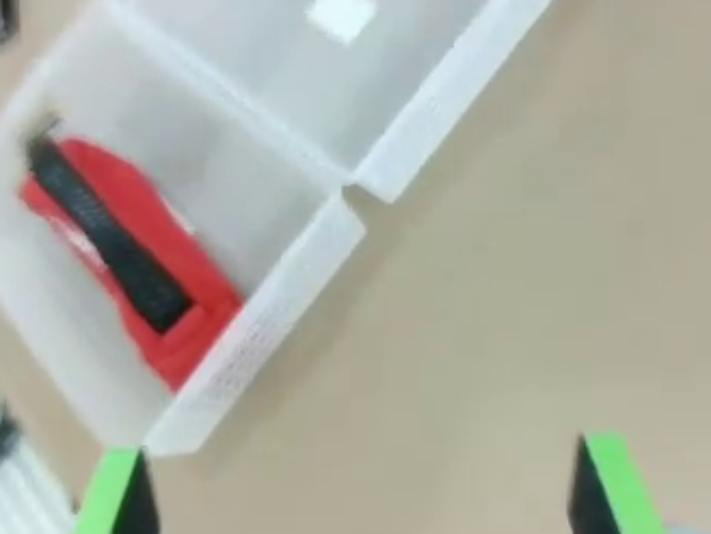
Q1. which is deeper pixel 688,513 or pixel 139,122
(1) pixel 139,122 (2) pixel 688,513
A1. 1

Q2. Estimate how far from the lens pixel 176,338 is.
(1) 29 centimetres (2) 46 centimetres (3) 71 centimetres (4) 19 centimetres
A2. 2

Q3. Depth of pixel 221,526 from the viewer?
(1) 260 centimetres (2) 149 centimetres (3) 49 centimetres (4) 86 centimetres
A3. 3

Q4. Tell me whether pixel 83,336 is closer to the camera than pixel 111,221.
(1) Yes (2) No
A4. 2

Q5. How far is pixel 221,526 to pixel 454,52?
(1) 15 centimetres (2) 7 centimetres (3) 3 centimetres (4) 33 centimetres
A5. 4

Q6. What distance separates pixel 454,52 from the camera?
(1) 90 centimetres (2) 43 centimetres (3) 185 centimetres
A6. 2

